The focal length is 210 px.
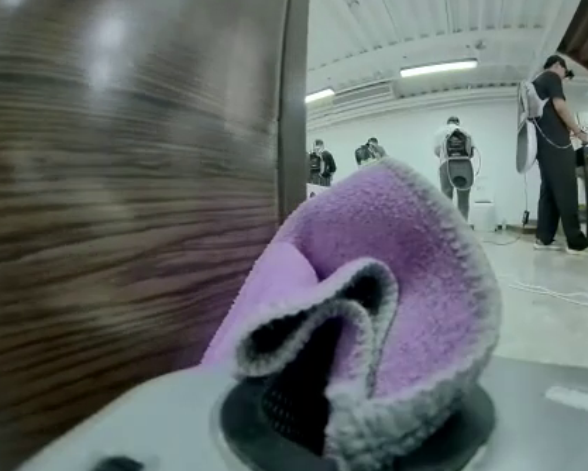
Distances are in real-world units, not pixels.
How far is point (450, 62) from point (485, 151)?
6.030 ft

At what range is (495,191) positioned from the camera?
2.758 meters

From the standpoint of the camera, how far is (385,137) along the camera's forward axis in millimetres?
3933

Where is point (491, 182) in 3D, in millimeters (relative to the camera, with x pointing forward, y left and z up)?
(2786, -3559, 975)

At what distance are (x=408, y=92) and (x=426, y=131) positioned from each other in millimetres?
980

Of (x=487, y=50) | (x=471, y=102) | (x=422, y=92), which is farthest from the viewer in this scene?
(x=422, y=92)

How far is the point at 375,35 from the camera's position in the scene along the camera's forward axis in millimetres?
2191

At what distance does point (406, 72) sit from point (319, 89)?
1807 millimetres

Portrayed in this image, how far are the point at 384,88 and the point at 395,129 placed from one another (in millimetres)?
894

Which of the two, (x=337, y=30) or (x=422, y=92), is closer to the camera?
(x=337, y=30)

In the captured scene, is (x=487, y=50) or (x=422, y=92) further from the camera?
(x=422, y=92)

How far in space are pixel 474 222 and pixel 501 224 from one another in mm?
647

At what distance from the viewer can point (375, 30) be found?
2.075 metres

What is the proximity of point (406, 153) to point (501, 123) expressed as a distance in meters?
2.014

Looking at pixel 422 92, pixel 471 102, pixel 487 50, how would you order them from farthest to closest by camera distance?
1. pixel 422 92
2. pixel 471 102
3. pixel 487 50

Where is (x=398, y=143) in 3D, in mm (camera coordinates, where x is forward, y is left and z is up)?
(3789, -2081, 1925)

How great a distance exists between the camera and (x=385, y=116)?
12.725 ft

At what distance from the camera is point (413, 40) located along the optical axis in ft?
6.775

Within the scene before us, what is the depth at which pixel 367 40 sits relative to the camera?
7.564 feet

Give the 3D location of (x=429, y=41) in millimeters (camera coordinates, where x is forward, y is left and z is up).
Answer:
(1962, -1774, 2828)

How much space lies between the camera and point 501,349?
32.4cm

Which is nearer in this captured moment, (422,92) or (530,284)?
(530,284)

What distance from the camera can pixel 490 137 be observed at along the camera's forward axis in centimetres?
267.4
